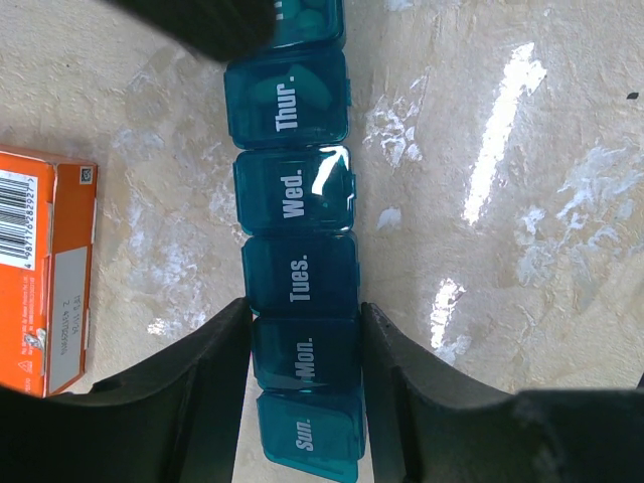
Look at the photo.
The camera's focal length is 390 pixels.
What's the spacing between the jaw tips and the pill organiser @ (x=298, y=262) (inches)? roughly 1.0in
